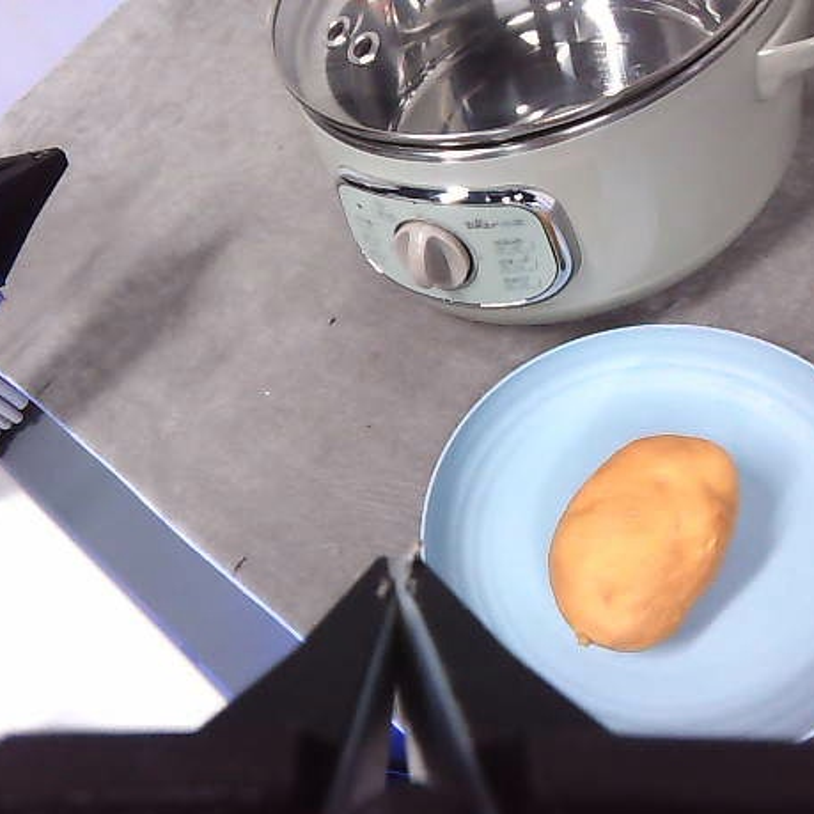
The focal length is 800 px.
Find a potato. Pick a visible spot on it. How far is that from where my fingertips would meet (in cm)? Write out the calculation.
Where the fingertips would meet: pixel (398, 577), depth ≈ 13.4 cm
Potato: pixel (642, 536), depth ≈ 30.1 cm
Forward = object depth - fingertip depth = 30.1 - 13.4 = 16.7 cm
Right of the fingertips ≈ 9.2 cm
Down from the fingertips ≈ 1.7 cm
Total distance = sqrt(forward^2 + right^2 + down^2) = sqrt(16.7^2 + 9.2^2 + 1.7^2) = 19.1 cm
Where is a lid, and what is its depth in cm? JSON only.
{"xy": [414, 71], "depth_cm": 44.5}
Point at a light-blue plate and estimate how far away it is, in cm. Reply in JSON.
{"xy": [800, 625], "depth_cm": 32.0}
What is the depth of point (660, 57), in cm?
44.6
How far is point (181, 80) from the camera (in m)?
0.685
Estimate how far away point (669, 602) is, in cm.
30.3
